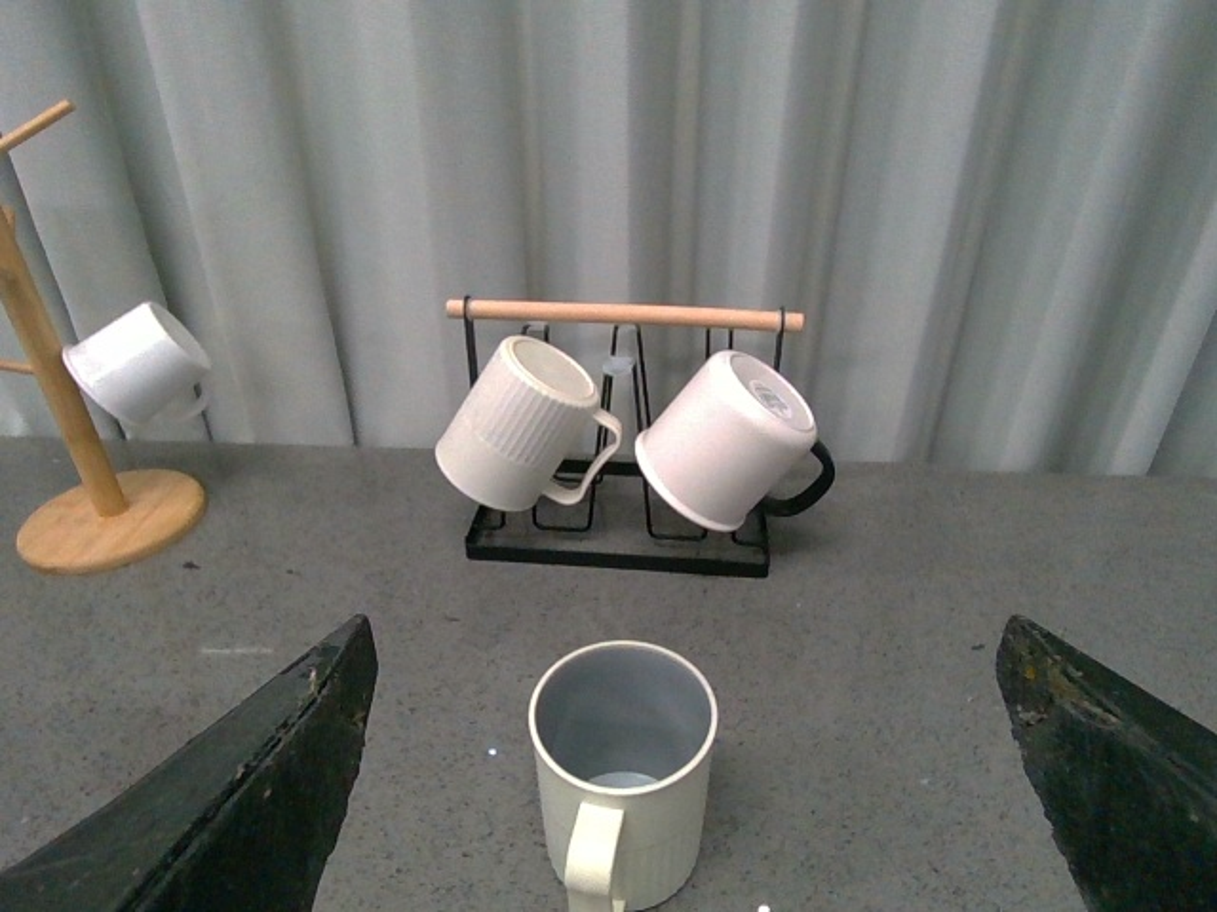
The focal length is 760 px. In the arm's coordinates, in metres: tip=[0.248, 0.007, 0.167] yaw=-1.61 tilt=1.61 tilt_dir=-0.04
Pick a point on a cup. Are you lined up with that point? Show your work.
Cup: pixel (622, 717)
Where the gripper would land if it went straight down: below the picture
Gap right in the picture ≈ -0.009 m
Gap up in the picture ≈ 0.204 m
Picture right, in the arm's axes = (cos(yaw), sin(yaw)) = (cos(-1.61), sin(-1.61)) = (-0.039, -0.999)
Picture up, in the arm's axes = (-sin(yaw), cos(yaw)) = (0.999, -0.039)
Move = gap right · picture right + gap up · picture up = -0.009 · (-0.039, -0.999) + 0.204 · (0.999, -0.039) = (0.204, 0.001) m
Target = tip + move = (0.248, 0.007) + (0.204, 0.001) = (0.452, 0.008) m
Length of the move = √(0.204² + 0.001²) = 0.204 m
Lined up (within 0.02 m)? 0.204 ≥ 0.02, so no
